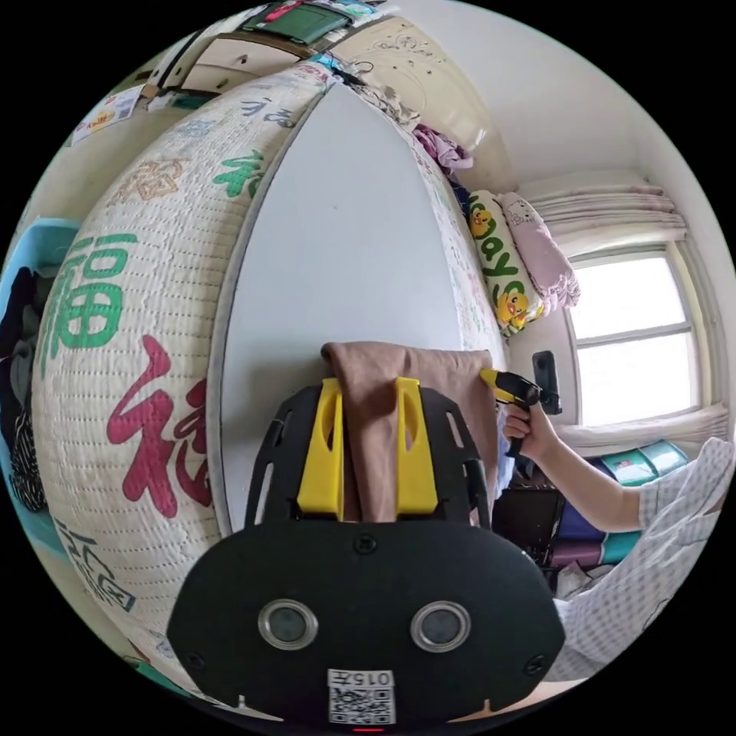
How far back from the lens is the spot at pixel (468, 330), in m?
0.640

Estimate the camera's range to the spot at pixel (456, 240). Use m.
0.813

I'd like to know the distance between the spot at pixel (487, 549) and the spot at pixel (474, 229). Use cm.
179.6

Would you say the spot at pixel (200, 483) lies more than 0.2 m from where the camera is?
No

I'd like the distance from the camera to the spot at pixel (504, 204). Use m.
1.120

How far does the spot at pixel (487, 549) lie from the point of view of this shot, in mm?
42

